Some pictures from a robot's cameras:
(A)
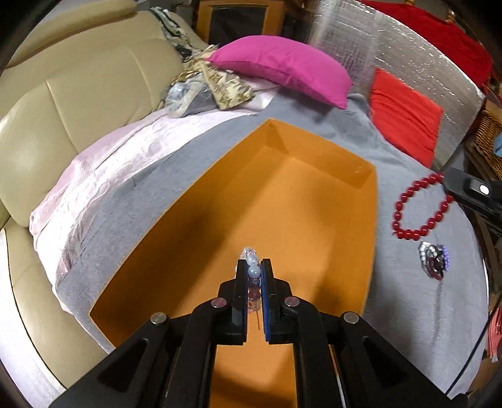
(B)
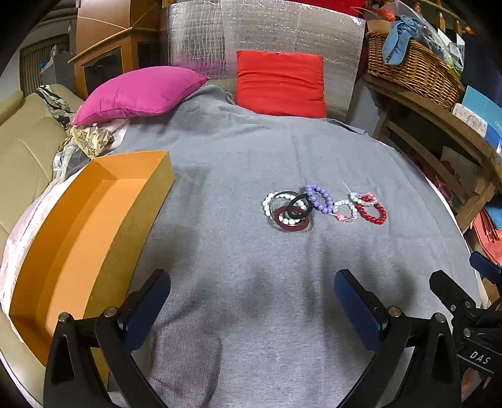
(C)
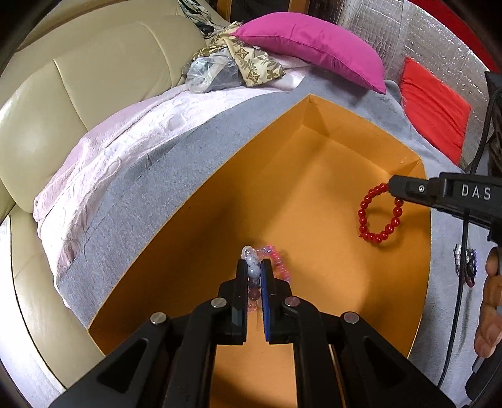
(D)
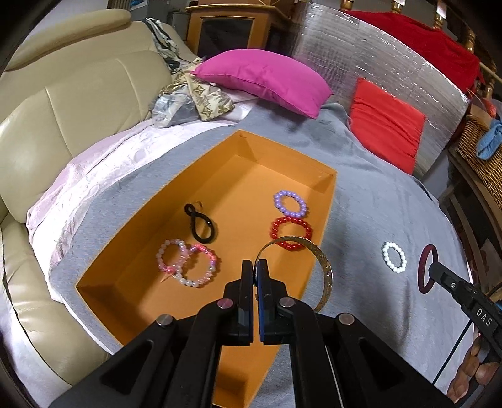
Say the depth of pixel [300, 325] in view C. Its depth is about 6.3 centimetres.
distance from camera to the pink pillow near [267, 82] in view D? Looks like 40.1 centimetres.
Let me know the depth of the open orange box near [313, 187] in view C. The camera is 21.2 centimetres from the open orange box near [313, 187] in view C.
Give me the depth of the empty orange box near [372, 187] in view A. Close to 24.3 centimetres.
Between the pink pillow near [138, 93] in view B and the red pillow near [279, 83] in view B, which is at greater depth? The red pillow, it's more distant.
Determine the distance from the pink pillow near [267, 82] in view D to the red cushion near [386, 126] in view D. My estimate is 61.9 centimetres.
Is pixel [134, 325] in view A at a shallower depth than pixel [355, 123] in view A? Yes
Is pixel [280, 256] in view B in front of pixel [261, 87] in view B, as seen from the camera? Yes
